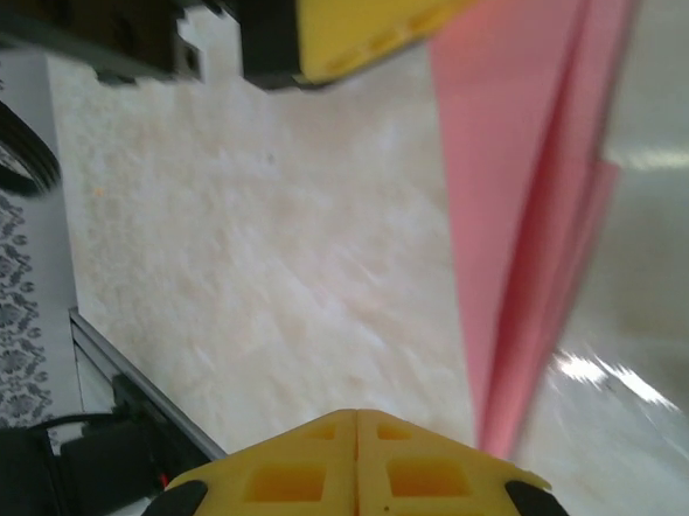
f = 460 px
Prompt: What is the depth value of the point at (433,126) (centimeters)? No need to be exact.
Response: 13 cm

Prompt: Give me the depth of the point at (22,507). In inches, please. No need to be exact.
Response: 11 in

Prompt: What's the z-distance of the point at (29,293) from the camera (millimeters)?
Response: 556 mm

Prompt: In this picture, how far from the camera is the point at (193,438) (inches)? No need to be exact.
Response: 12 in

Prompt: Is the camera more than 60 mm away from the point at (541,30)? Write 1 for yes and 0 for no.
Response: 1

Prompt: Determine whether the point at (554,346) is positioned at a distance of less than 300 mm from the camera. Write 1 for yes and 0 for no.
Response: 1

